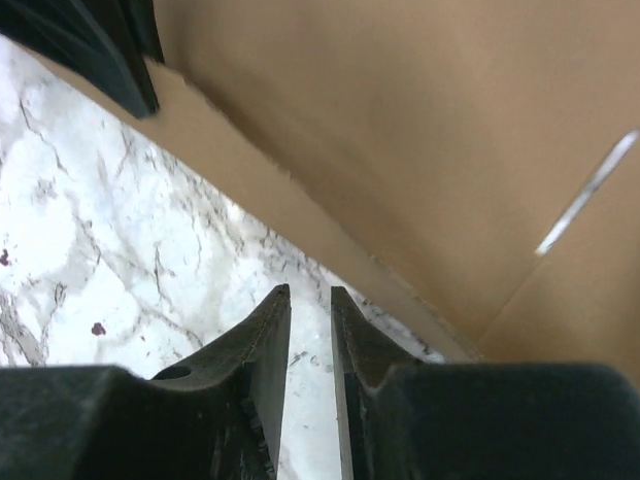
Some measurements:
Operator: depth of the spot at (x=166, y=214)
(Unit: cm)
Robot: approx. 21.7 cm
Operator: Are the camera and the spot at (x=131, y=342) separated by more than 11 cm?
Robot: yes
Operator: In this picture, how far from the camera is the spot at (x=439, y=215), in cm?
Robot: approx. 18.1 cm
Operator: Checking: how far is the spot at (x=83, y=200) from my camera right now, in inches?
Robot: approx. 9.1 in
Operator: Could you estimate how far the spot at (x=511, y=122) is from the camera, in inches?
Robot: approx. 6.7 in
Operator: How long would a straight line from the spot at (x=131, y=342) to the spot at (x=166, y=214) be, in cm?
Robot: approx. 7.6 cm
